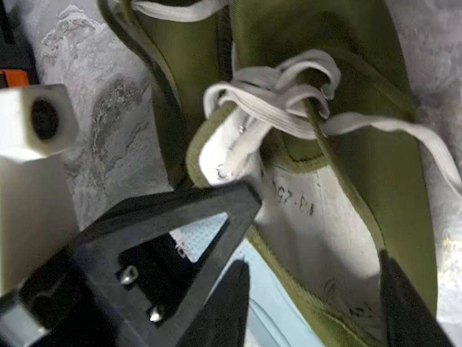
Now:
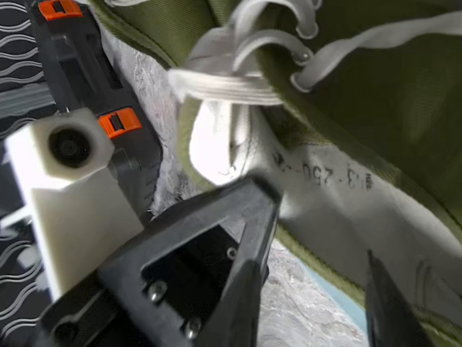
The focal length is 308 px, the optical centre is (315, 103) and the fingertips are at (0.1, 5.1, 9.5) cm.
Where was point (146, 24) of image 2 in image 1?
[159, 34]
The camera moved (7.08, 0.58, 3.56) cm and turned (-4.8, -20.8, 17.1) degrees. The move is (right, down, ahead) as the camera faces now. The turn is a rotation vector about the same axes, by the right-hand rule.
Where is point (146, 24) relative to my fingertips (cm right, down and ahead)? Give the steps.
Match in image 1: (159, 34)
Lens distortion: small
Without the rotation = (159, 34) rotated by (4.8, 20.8, -17.1) degrees = (264, 45)
Parallax in x = 264 - 146 = 118 px
Pixels from centre = 264 - 315 = -51 px
Depth = (focal length * move right - pixels from centre * move ahead) / parallax = (308 * 7.08 - (-51) * 3.56) / 118 = (2180.64 - (-181.56)) / 118 = 2362.2 / 118 = 20.0 cm
Right of the camera ≈ -10.9 cm
Down from the camera ≈ -4.8 cm
From the fingertips = (right, down, depth) - fingertips = (-10.9, -4.8, 20.0) - (0.1, 5.1, 9.5) = (-11.0, -9.9, 10.5) cm
Between the fingers? no
